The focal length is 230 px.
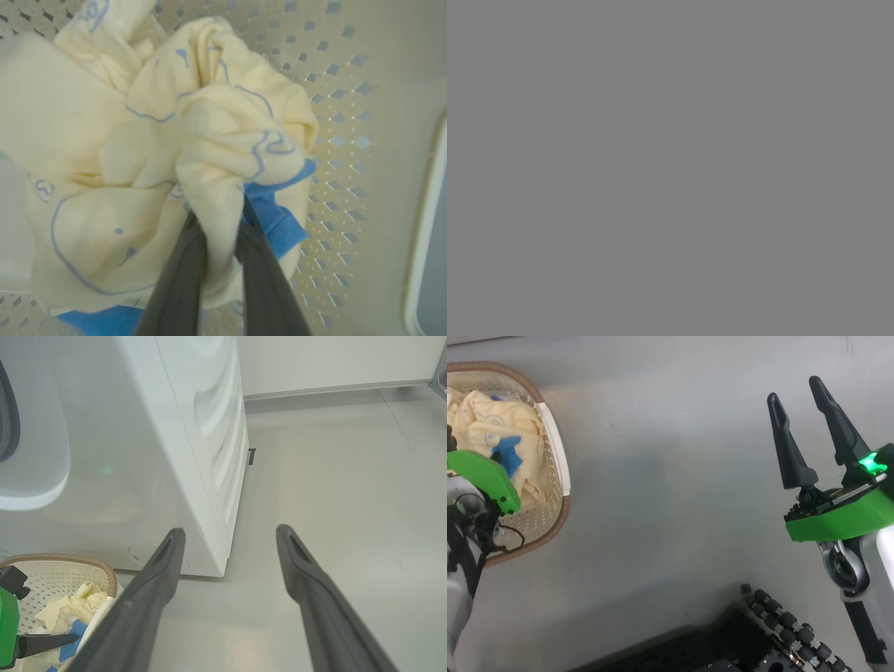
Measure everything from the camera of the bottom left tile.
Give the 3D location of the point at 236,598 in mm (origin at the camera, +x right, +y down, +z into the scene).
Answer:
(26, 175, 427)

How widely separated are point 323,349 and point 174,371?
64.8 centimetres

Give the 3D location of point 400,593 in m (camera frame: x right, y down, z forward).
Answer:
(0.300, 0.152, 0.376)

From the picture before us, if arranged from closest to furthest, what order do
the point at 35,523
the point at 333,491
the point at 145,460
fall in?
the point at 145,460 < the point at 35,523 < the point at 333,491

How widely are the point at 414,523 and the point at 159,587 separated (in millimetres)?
557

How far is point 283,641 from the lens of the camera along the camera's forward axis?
0.365 m

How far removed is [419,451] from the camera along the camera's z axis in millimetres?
586

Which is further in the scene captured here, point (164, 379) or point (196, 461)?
point (196, 461)

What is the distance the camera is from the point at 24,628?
1.445ft

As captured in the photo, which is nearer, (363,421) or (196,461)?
(196,461)

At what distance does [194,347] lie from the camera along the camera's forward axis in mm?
269

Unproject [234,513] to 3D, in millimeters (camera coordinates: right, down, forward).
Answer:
(26, 21, 511)

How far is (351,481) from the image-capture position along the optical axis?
22.16 inches

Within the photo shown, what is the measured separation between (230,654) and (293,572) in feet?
1.168

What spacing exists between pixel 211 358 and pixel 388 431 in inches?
23.80

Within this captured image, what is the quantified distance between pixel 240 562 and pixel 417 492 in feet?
1.416

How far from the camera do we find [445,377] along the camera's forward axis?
655mm

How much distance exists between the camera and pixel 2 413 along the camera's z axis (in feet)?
0.779

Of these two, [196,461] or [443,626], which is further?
[443,626]

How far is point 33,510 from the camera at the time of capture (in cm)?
35.3

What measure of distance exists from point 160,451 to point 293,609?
1.117 feet

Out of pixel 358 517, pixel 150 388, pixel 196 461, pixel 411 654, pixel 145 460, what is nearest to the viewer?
pixel 150 388

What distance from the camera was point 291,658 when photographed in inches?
13.65
